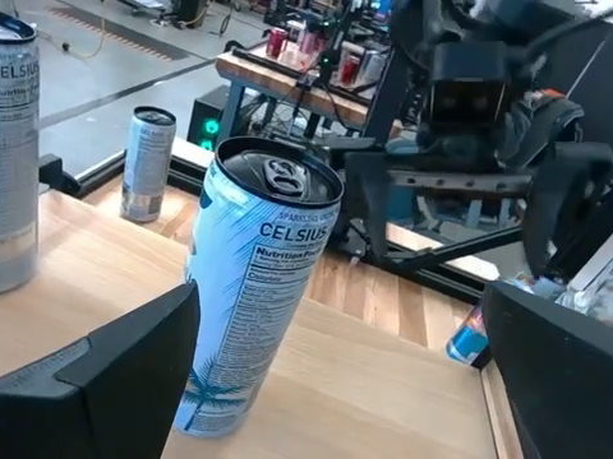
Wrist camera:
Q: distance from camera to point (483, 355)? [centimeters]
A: About 36.0 centimeters.
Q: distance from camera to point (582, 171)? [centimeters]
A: Roughly 25.6 centimeters.
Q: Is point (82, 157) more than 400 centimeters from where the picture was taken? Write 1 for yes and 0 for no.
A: 0
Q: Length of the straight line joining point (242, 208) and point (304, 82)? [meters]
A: My estimate is 1.659 meters.
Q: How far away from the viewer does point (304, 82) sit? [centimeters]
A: 169.8 centimeters, roughly.
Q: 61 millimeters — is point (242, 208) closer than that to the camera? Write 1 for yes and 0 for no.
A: 0
